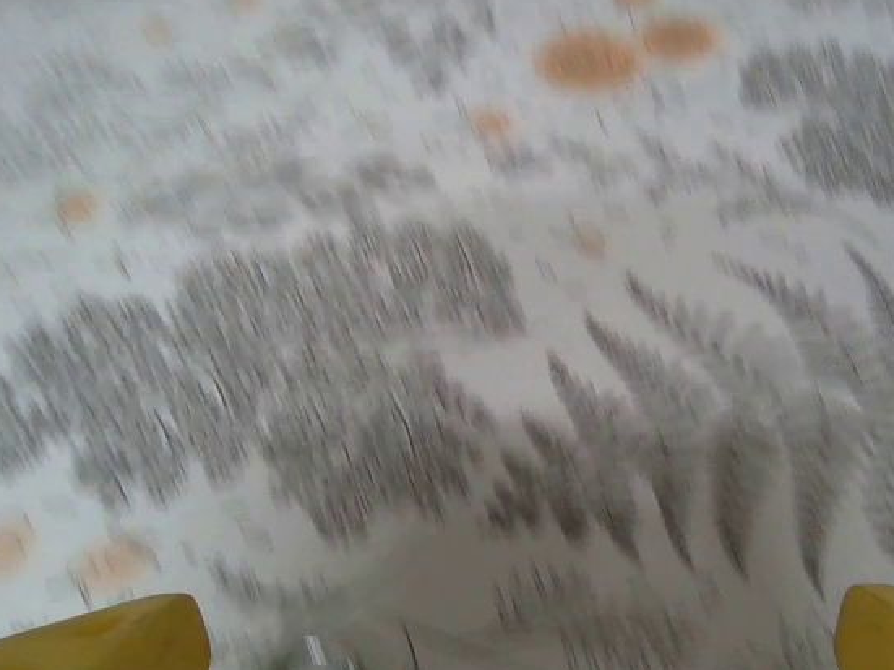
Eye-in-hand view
How far the fingers are from the flowery cloth at pixel (536, 338)?

~10.5 centimeters.

